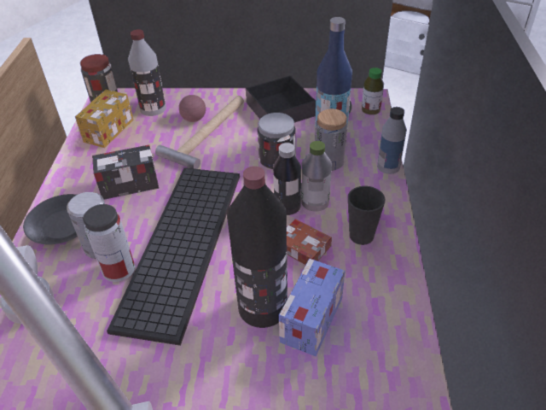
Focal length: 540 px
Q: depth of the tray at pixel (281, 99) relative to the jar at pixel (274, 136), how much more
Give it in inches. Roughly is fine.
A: 11 in.
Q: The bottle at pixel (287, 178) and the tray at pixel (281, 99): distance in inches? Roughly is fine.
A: 17 in.
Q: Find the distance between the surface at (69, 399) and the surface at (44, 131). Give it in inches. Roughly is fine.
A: 35 in.
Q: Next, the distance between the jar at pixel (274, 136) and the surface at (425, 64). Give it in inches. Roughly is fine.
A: 19 in.
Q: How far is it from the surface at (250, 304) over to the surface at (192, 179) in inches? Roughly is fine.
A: 16 in.
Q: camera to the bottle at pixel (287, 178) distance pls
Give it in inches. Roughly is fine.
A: 41 in.
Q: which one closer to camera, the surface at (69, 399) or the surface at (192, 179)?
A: The surface at (69, 399).
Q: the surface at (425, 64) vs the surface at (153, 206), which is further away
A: The surface at (425, 64).
